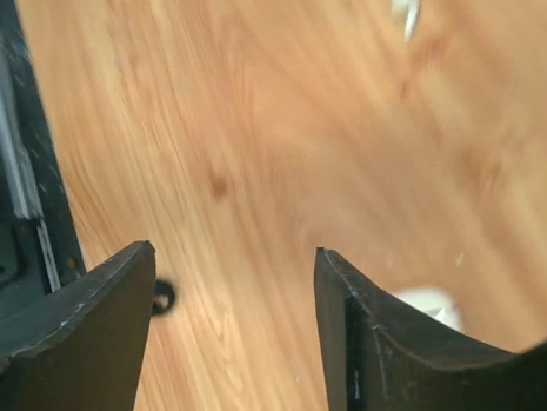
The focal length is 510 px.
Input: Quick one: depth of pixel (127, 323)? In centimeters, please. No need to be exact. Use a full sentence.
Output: From the lens, pixel (127, 323) is about 12cm away.
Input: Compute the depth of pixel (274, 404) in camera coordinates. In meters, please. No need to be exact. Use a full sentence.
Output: From the lens, pixel (274, 404) is about 0.31m away.
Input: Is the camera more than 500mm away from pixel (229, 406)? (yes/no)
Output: no
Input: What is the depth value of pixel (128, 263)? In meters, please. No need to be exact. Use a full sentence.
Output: From the lens, pixel (128, 263) is about 0.12m away.
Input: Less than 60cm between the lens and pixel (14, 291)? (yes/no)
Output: yes
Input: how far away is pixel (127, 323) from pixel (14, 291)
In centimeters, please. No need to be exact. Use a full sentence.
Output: Pixel (14, 291) and pixel (127, 323) sit about 30cm from each other.
